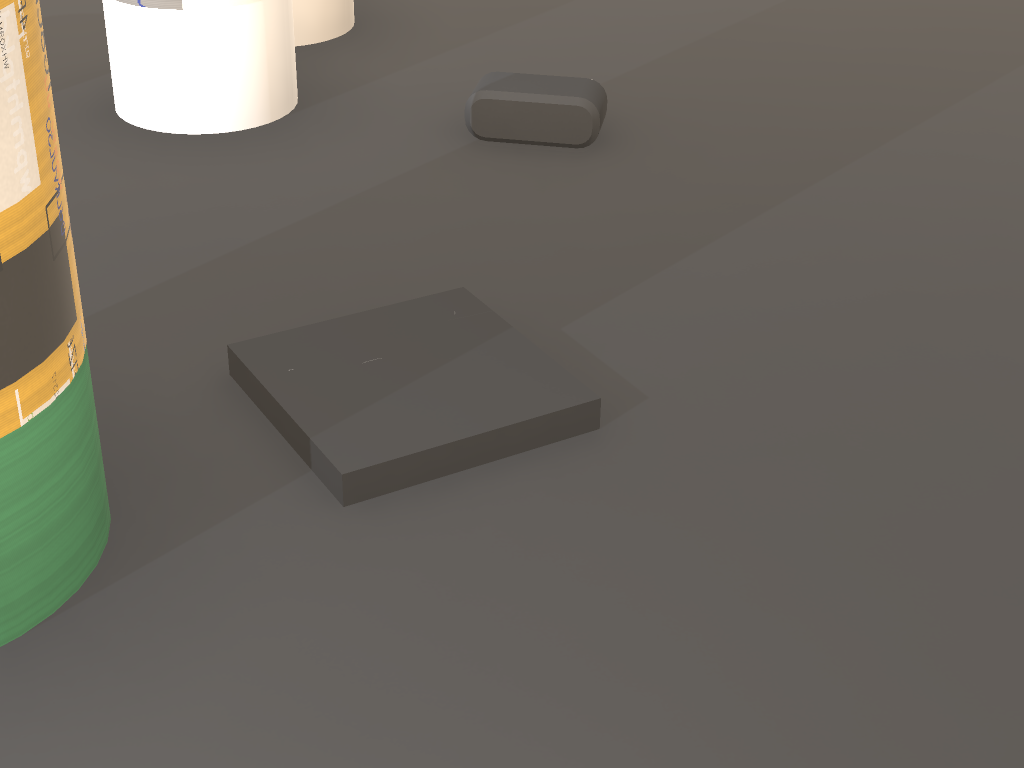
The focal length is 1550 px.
| closer: the charger at pixel x=536, y=109 or the tile at pixel x=410, y=393 | The tile. |
| pixel x=566, y=135 depth | 481 mm. |
| pixel x=71, y=360 depth from viewpoint | 274 mm. |
